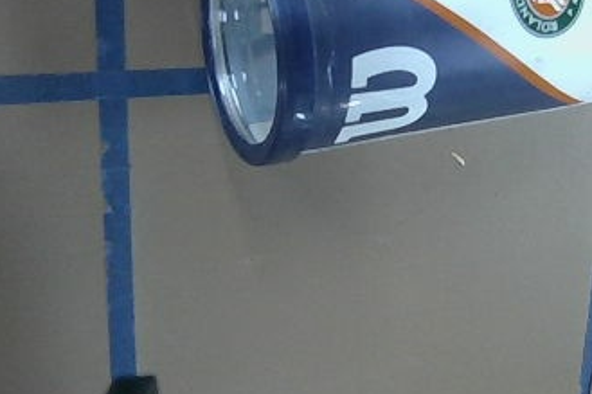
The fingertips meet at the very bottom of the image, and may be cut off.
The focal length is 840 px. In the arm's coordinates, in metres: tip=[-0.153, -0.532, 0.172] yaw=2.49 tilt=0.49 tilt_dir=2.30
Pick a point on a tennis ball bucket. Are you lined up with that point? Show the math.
Tennis ball bucket: pixel (349, 31)
Going straight down, the gripper lands at: (167, 166)
Offset right in the image ~ 0.039 m
Offset up in the image ~ 0.054 m
Image right, in the arm's axes = (cos(yaw), sin(yaw)) = (cos(2.49), sin(2.49)) = (-0.795, 0.606)
Image up, in the arm's axes = (-sin(yaw), cos(yaw)) = (-0.606, -0.795)
Move = offset right * image right + offset up * image up = 0.039 * (-0.795, 0.606) + 0.054 * (-0.606, -0.795) = (-0.064, -0.019) m
Target = tip + move = (-0.153, -0.532) + (-0.064, -0.019) = (-0.217, -0.551) m
Distance to move = sqrt((-0.064)**2 + (-0.019)**2) = 0.067 m
Lined up (within 0.02 m)? 0.067 >= 0.02, so no
